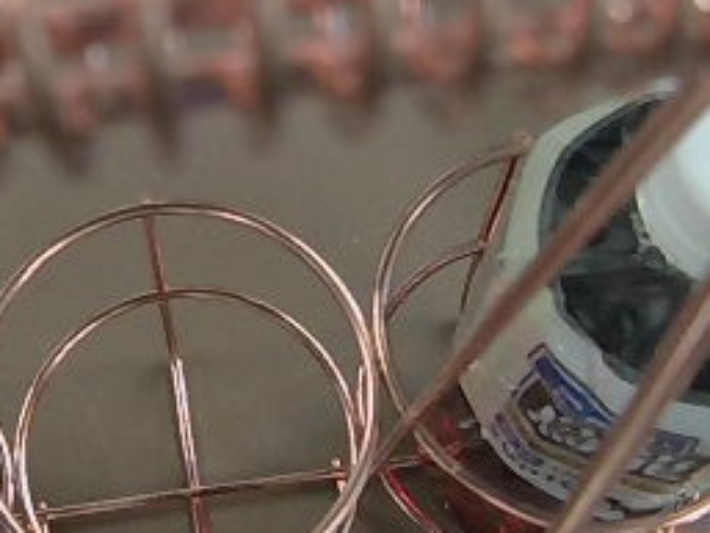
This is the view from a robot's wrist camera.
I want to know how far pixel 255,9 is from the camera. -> Pixel 255,9 sits about 0.063m away.
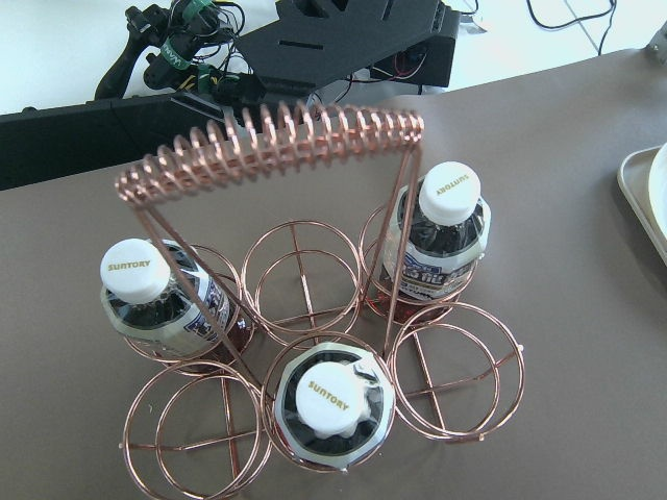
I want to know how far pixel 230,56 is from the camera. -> Pixel 230,56 sits about 0.681m away.
